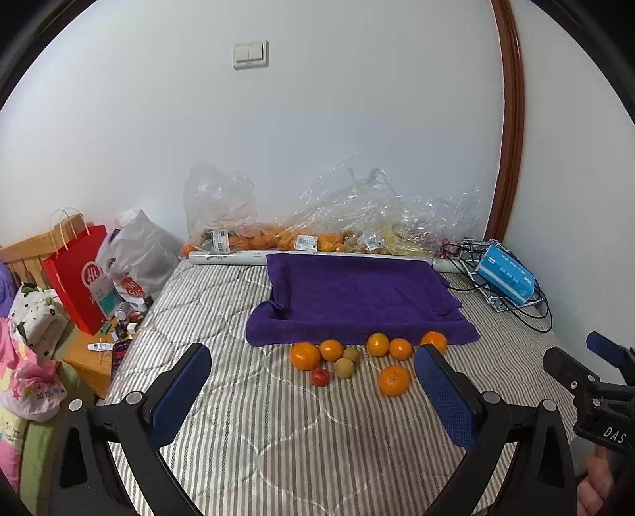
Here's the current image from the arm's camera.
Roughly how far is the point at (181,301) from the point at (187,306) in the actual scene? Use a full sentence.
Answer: The segment joining the point at (181,301) and the point at (187,306) has a length of 2.5 cm.
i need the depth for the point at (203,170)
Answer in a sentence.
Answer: The distance from the camera to the point at (203,170) comes out to 37.4 cm.
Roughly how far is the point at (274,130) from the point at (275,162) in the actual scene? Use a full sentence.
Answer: The distance separating the point at (274,130) and the point at (275,162) is roughly 8.6 cm.
